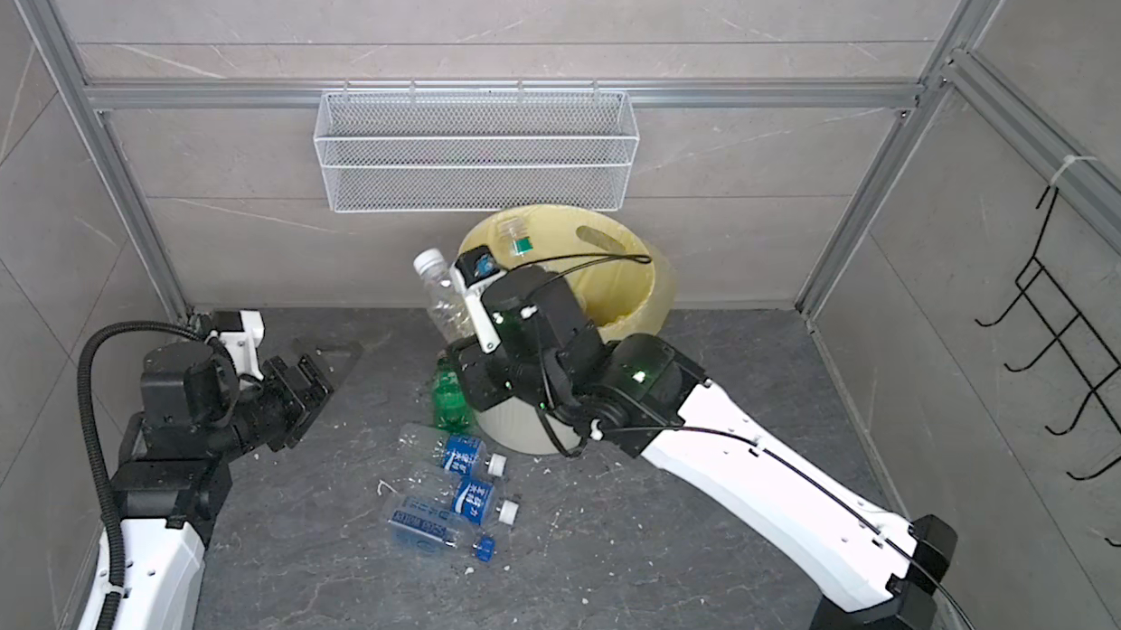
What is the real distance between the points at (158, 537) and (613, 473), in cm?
69.3
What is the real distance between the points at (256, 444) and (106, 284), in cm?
58.2
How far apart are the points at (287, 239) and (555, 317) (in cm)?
75.9
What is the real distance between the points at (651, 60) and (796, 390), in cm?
59.3
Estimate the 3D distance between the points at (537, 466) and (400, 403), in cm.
25.1
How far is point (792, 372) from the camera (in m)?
1.15
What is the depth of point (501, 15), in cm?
86.7
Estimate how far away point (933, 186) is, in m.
0.95
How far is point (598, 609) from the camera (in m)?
0.88
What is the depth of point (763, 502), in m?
0.46
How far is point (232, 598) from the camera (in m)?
0.89
